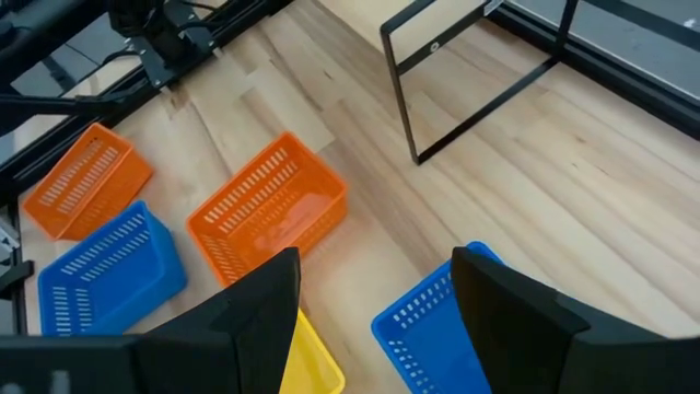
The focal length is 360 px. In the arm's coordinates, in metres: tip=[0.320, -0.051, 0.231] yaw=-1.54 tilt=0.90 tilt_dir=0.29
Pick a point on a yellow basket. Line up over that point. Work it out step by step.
Yellow basket: pixel (314, 377)
Spot straight below the gripper: (443, 346)
Gap right in the picture ≈ -0.121 m
Gap up in the picture ≈ -0.024 m
Picture right, in the arm's axes = (cos(yaw), sin(yaw)) = (cos(-1.54), sin(-1.54)) = (0.031, -1.000)
Picture up, in the arm's axes = (-sin(yaw), cos(yaw)) = (1.000, 0.031)
Move = gap right × picture right + gap up × picture up = -0.121 × (0.031, -1.000) + (-0.024) × (1.000, 0.031) = (-0.028, 0.120) m
Target = tip + move = (0.320, -0.051) + (-0.028, 0.120) = (0.292, 0.069) m
Distance to move = √((-0.028)² + 0.120²) = 0.123 m
Lined up before the move (within 0.02 m)? 0.123 ≥ 0.02, so no
